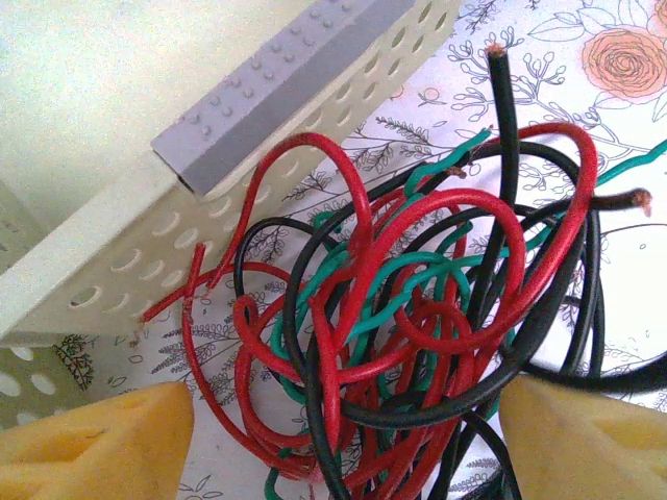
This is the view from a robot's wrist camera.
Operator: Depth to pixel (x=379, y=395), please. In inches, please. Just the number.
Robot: 5.4
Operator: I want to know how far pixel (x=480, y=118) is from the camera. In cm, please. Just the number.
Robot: 17.9
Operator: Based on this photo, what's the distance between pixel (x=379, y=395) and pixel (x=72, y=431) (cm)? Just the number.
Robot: 9.2
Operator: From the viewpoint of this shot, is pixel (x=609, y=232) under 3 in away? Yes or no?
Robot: no
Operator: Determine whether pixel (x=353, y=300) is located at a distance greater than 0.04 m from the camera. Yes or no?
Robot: yes
